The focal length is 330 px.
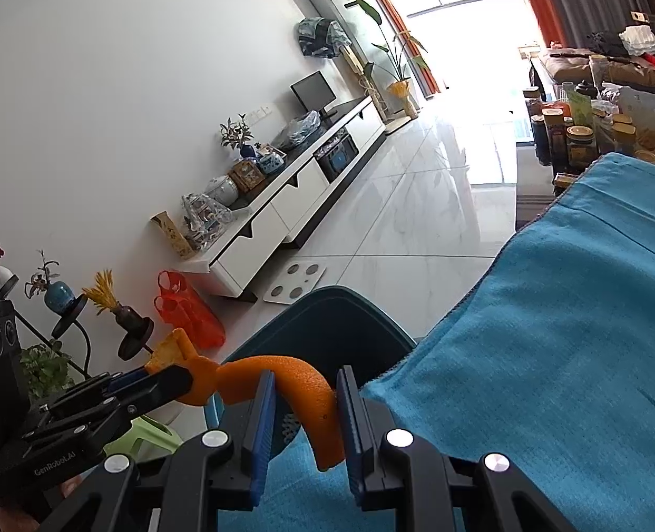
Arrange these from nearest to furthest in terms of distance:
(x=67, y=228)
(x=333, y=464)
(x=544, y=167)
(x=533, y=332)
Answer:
(x=333, y=464), (x=533, y=332), (x=544, y=167), (x=67, y=228)

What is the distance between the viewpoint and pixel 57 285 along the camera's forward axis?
0.912 meters

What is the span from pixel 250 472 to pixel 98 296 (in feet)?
4.428

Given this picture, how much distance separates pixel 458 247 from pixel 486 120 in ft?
4.832

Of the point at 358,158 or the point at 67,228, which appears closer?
the point at 67,228

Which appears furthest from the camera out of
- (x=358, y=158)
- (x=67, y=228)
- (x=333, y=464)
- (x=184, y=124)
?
(x=358, y=158)

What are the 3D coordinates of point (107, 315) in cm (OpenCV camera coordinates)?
(-100.3, 20.5, 122.2)

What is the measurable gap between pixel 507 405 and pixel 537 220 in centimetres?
13.4

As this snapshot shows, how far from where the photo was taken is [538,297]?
0.152m

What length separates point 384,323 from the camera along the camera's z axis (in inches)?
10.68

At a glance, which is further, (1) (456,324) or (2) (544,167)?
(2) (544,167)

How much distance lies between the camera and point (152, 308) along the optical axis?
1434 mm

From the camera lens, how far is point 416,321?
3.490ft

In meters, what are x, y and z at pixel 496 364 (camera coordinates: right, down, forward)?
(0.084, 0.046, 0.139)

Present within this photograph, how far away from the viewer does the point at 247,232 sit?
1543mm

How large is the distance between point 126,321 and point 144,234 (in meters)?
0.489

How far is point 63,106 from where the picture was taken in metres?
1.070

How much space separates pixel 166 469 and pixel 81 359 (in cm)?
147.7

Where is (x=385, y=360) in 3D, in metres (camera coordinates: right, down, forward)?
(0.055, 0.087, 0.288)

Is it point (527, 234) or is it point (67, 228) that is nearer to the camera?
point (527, 234)

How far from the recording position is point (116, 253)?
4.325 feet

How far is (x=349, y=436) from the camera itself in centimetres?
8.0

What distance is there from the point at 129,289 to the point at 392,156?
1884 millimetres
